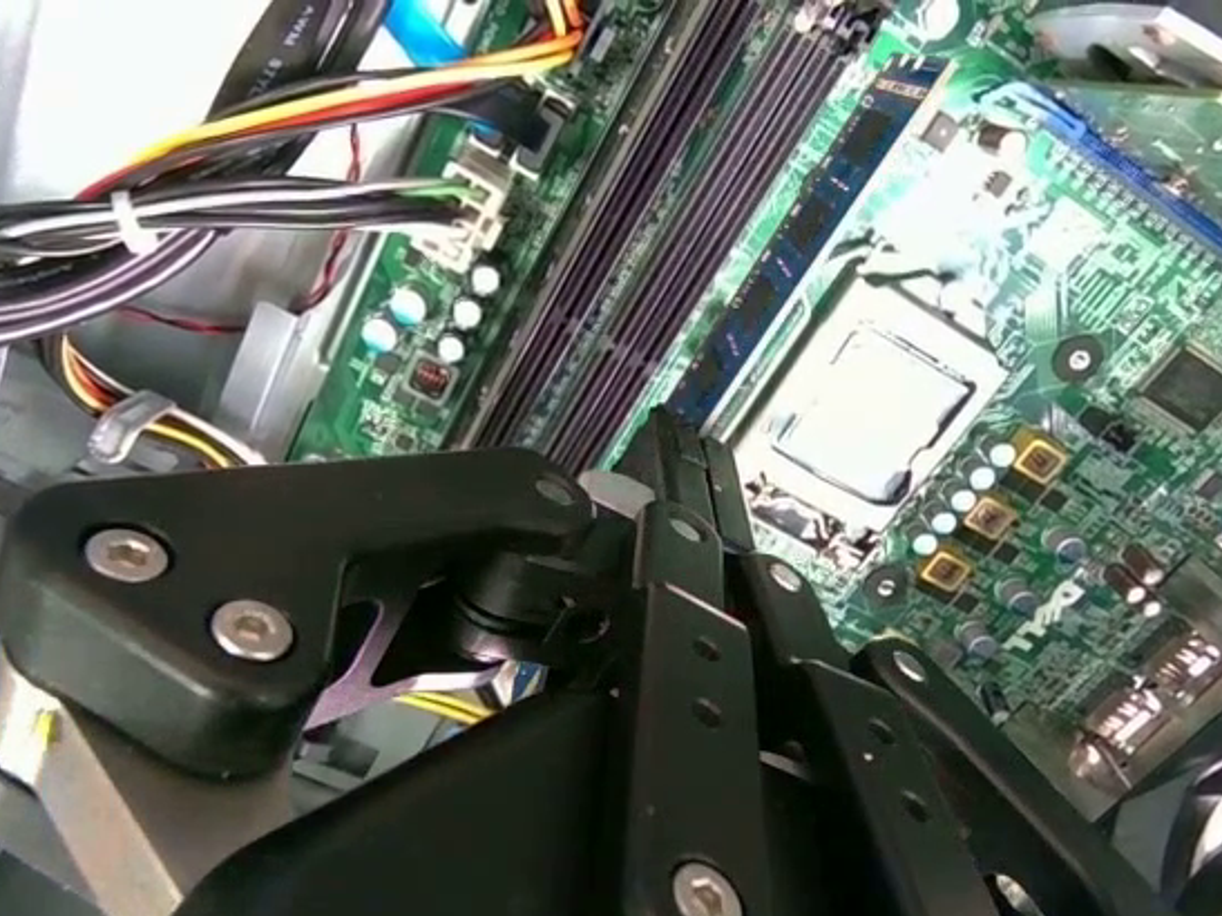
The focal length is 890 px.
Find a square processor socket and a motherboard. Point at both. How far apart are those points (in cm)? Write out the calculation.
Square processor socket: pixel (885, 385), depth ≈ 21.0 cm
Motherboard: pixel (984, 278), depth ≈ 20.2 cm
Difference in the image plane ≈ 3.1 cm
Depth difference = 21.0 - 20.2 = 0.8 cm
Distance = sqrt(difference in the image plane^2 + depth difference^2) = sqrt(3.1^2 + 0.8^2) = 3.2 cm
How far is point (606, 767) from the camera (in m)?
0.08
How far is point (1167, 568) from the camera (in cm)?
24.1
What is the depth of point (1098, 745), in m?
0.26
